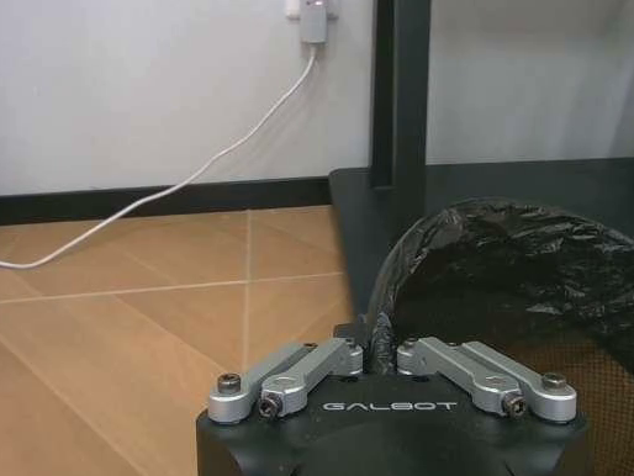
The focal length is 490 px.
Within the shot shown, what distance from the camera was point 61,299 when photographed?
744mm

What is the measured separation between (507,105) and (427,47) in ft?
1.371

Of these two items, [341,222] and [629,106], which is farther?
[629,106]

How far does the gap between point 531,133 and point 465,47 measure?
23.2 centimetres

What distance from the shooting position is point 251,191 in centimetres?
93.9

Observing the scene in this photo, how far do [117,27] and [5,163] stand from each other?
32.0cm

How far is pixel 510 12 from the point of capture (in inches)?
32.01

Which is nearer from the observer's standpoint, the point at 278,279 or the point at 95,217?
the point at 278,279

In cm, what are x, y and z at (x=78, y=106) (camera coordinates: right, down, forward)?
(-39.9, -22.2, 83.4)

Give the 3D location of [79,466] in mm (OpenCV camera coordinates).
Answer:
(-239, 231, 513)

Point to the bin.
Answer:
(570, 313)

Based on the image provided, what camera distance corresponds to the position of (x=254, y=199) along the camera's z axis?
94.7 cm

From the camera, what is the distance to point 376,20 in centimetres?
69.1

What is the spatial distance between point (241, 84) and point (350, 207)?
0.953 feet

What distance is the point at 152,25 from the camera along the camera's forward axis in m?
0.777

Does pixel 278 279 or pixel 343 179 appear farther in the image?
pixel 343 179

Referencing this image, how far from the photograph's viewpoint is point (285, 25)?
2.601ft

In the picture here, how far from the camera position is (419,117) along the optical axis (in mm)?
590
